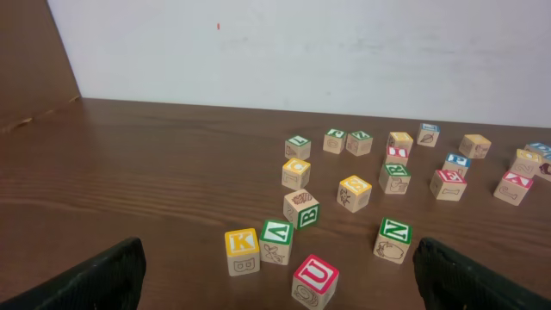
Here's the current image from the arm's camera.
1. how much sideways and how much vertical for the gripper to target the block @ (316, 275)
0.034 m to the right and 0.125 m down.
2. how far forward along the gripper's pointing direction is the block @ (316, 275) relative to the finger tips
0.099 m from the fingertips.
